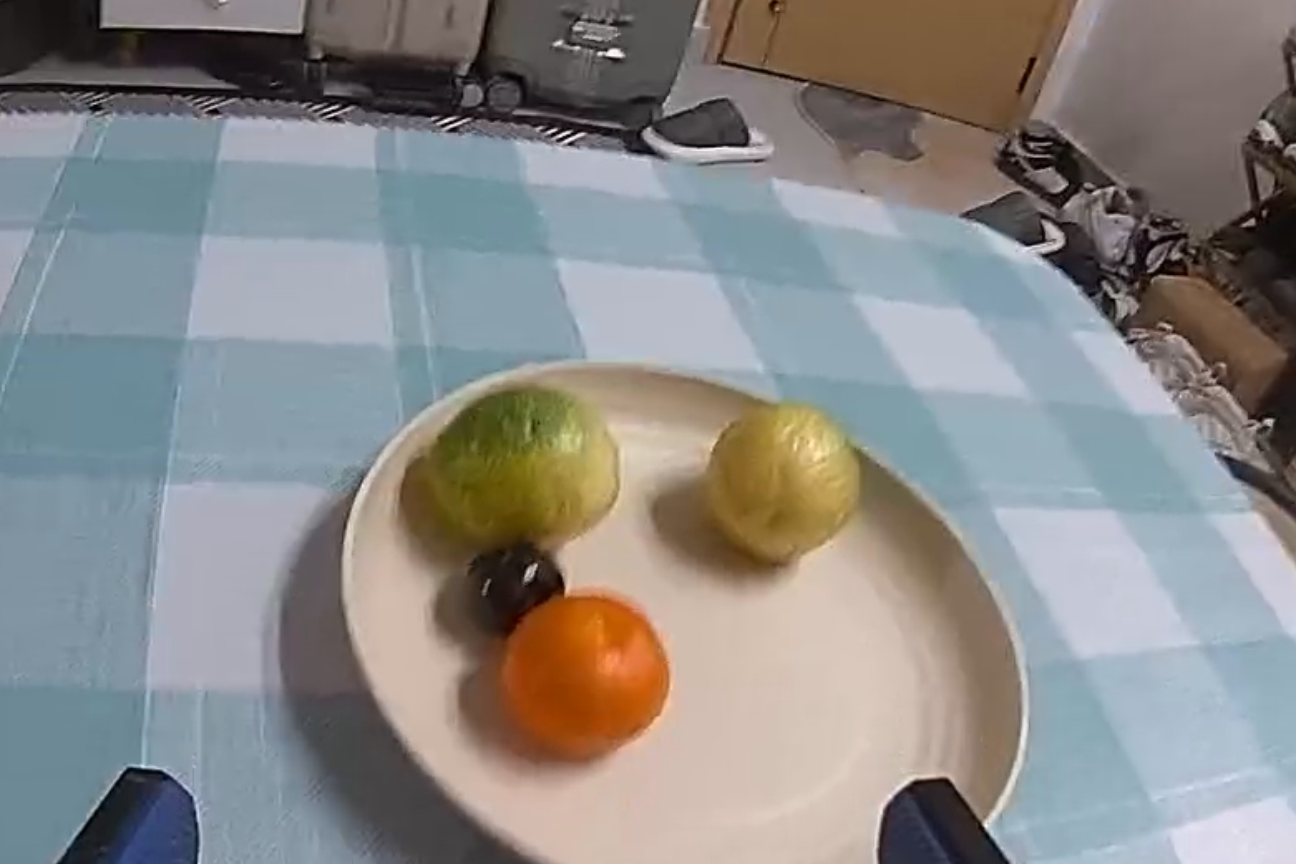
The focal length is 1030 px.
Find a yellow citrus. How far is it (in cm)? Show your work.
Location: (785, 481)
Edge pixels: (718, 533), (842, 430)
Size in the image = √((842 − 718)² + (533 − 430)²) = 161 px
Real size ≈ 4.9 cm
Depth = focal length × real size / size in the image = 1030 × 4.9 / 161 = 31.3 cm
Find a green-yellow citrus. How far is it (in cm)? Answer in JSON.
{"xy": [511, 465], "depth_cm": 27.2}
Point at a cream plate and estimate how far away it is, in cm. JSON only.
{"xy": [782, 815], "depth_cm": 25.5}
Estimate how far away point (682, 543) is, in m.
0.320
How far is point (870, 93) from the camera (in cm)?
226.4
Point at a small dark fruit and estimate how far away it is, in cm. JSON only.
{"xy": [511, 586], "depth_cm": 26.6}
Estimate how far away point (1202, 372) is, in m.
1.325
